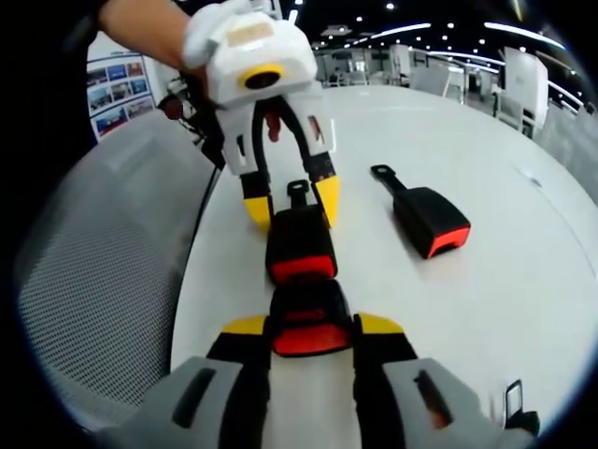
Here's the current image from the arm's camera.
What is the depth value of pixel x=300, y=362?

It's roughly 10.7 centimeters from the lens.

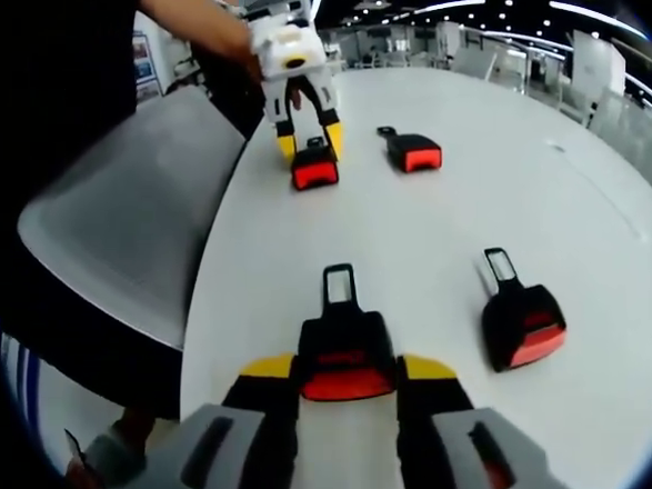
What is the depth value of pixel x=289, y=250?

It's roughly 19.8 centimeters from the lens.

